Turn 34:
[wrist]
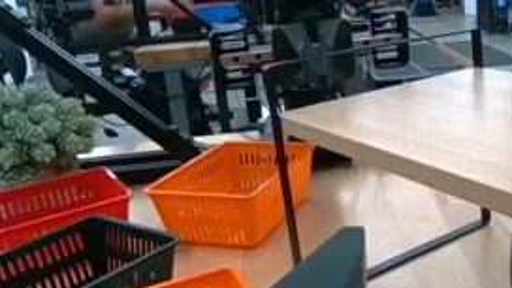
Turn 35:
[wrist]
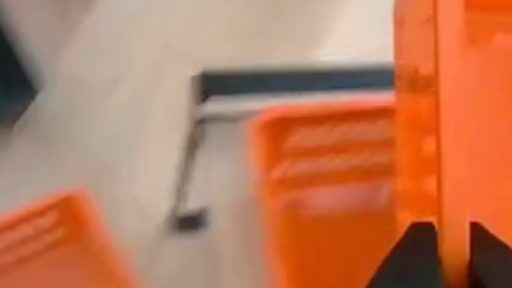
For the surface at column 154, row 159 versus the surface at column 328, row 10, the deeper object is the surface at column 328, row 10.
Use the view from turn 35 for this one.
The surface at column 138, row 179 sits 38.4 cm from the camera.
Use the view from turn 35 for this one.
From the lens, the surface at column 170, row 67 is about 41.3 cm away.
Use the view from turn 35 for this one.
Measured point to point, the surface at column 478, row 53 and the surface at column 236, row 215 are 23.8 cm apart.
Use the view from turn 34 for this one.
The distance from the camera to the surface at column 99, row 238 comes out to 53.0 cm.
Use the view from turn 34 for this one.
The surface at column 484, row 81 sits 45.1 cm from the camera.
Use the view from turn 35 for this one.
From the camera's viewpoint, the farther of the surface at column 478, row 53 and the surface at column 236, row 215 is the surface at column 236, row 215.
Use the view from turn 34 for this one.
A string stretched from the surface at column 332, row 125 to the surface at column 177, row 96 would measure 159.7 cm.
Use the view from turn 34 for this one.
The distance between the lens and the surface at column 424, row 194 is 62.7 cm.
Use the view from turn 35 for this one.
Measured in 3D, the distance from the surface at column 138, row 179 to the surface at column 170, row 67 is 7.7 cm.
